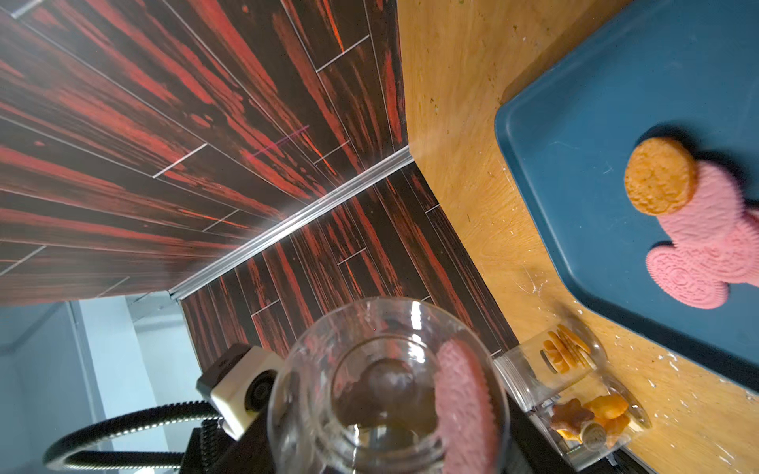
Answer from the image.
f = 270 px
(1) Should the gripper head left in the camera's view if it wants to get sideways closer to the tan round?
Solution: no
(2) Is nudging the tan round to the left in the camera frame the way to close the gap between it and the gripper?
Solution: yes
